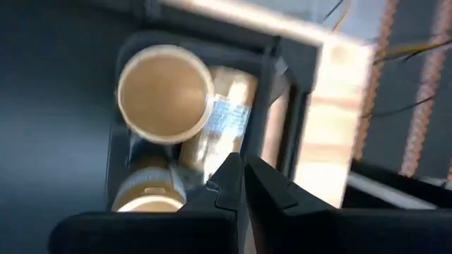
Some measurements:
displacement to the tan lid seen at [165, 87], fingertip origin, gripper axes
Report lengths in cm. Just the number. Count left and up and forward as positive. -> [+5, +3, +5]
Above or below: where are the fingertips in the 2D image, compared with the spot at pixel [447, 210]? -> above
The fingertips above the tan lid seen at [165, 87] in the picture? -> no
